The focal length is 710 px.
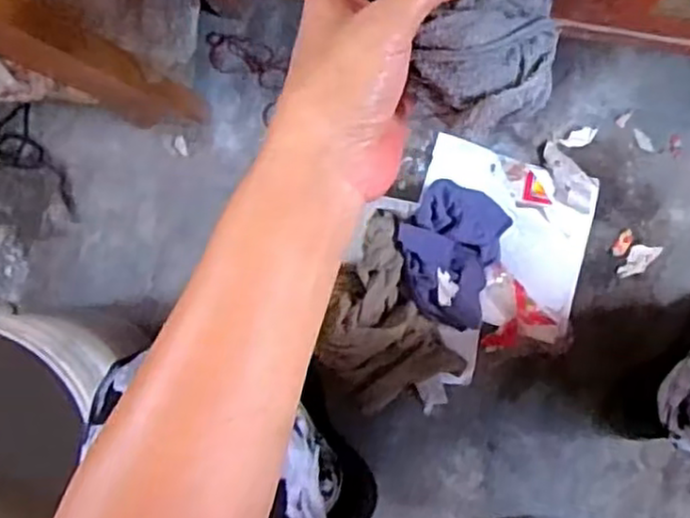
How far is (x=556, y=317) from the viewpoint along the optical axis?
2.757 feet

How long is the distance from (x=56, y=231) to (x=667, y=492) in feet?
2.635

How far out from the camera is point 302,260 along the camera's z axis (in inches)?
12.97

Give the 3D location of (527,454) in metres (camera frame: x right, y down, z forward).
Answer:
(0.230, 0.240, 0.847)

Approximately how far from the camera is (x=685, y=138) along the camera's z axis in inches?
32.71

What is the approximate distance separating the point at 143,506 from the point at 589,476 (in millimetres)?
665

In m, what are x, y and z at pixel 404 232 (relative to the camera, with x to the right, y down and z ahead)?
(0.076, -0.030, 0.815)

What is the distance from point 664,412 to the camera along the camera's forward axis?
2.430 feet

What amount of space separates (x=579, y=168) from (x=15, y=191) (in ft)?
2.187

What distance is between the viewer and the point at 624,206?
0.847 metres

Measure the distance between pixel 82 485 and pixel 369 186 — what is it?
7.25 inches

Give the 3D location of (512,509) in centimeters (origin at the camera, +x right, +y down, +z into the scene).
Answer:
(21.2, 30.7, 85.0)

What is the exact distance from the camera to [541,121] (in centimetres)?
85.8

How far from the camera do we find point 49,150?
2.897ft

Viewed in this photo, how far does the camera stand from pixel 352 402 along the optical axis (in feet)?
2.774

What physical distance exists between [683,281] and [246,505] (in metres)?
0.682

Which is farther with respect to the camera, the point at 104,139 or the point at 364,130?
the point at 104,139

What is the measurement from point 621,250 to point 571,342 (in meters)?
0.130

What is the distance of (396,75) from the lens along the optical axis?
12.17 inches
